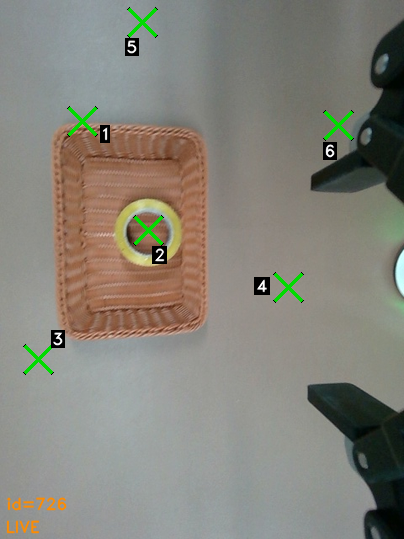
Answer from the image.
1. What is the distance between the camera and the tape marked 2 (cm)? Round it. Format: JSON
{"estimate_cm": 60}
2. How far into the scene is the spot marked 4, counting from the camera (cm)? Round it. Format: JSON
{"estimate_cm": 66}
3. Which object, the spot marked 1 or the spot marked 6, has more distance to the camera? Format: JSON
{"estimate": "spot marked 6"}
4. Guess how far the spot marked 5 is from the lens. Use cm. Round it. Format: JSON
{"estimate_cm": 57}
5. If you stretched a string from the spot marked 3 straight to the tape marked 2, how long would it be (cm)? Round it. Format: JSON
{"estimate_cm": 30}
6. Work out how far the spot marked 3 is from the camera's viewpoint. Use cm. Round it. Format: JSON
{"estimate_cm": 57}
